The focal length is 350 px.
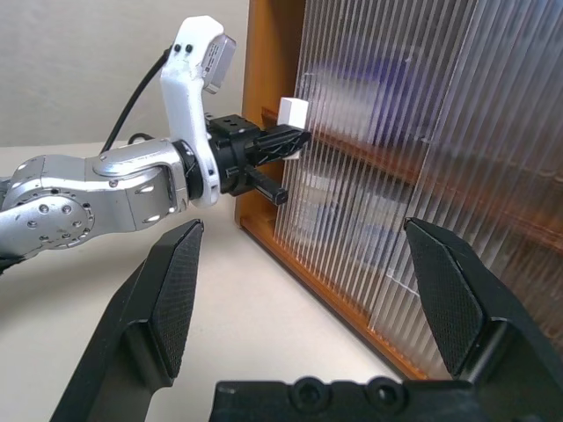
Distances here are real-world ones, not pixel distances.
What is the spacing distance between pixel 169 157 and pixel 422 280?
18.7cm

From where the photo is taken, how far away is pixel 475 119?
0.667ft

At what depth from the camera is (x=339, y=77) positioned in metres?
0.29

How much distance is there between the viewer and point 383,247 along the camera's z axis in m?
0.27

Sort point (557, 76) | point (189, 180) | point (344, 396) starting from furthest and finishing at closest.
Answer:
point (189, 180), point (557, 76), point (344, 396)

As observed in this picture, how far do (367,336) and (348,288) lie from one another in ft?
0.14

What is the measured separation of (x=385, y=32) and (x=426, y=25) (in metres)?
0.03

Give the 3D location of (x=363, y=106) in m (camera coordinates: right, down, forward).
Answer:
(0.069, -0.082, 0.275)

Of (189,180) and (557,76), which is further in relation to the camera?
(189,180)

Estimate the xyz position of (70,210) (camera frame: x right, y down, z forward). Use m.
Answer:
(-0.128, 0.000, 0.214)

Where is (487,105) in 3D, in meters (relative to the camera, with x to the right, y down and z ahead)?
(0.121, -0.061, 0.197)

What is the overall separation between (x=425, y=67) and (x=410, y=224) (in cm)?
16.4

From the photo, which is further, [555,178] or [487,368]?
[555,178]

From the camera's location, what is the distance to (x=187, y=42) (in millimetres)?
225

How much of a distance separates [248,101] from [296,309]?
222mm

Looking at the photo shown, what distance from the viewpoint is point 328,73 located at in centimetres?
29.8

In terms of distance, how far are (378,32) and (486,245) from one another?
0.543ft

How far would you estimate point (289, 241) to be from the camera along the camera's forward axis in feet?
1.25

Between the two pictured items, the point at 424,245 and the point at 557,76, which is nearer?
the point at 424,245

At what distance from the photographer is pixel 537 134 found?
181 millimetres

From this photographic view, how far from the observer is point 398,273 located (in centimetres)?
26.7

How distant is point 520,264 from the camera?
20.3 cm

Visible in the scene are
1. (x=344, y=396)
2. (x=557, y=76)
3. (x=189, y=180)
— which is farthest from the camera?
(x=189, y=180)
